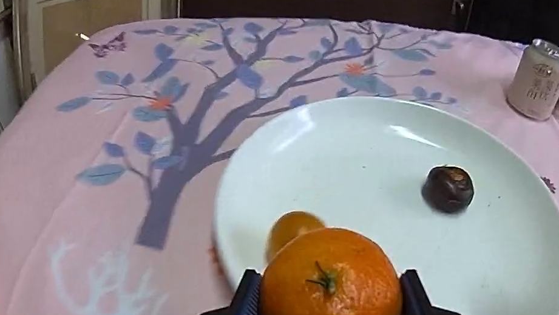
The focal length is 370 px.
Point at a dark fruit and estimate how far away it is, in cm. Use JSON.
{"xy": [447, 190], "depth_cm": 27.4}
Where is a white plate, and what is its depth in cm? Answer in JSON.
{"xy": [352, 162], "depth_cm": 31.1}
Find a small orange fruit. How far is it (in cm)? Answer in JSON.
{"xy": [329, 288], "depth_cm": 9.8}
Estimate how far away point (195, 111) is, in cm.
34.7
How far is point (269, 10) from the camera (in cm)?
99.9
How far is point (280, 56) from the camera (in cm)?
44.3
